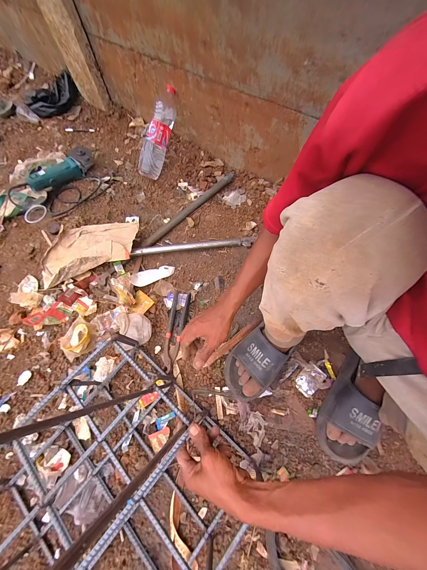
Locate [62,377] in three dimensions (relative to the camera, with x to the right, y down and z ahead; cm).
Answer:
(-39.7, 24.3, 58.6)

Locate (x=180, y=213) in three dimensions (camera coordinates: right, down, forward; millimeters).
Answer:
(-121, -259, 804)

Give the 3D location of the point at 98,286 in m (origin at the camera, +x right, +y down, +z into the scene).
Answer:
(-0.357, 0.004, 0.688)

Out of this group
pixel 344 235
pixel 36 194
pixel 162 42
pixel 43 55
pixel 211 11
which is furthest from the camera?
pixel 43 55

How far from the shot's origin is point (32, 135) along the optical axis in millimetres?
1083

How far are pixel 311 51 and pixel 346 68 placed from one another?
9.0 cm

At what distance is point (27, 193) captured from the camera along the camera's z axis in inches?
33.33

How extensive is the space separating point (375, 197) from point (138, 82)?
45.08 inches

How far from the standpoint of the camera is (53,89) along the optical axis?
1.167 meters

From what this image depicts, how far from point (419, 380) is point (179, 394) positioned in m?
0.462

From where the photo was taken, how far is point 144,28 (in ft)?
2.401

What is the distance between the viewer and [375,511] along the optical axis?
240 millimetres

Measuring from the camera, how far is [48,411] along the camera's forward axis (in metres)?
0.541

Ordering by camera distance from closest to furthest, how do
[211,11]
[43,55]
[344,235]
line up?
[344,235]
[211,11]
[43,55]

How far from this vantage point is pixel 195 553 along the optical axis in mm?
424

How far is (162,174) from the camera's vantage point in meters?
0.924

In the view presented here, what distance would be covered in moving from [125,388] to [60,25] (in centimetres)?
138.8

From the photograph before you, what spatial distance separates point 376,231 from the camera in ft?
0.474

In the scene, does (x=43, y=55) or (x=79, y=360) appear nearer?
(x=79, y=360)

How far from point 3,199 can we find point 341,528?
4.073ft

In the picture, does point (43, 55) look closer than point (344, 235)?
No

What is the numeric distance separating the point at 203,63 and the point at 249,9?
0.726 ft

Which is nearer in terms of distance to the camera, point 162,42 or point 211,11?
point 211,11
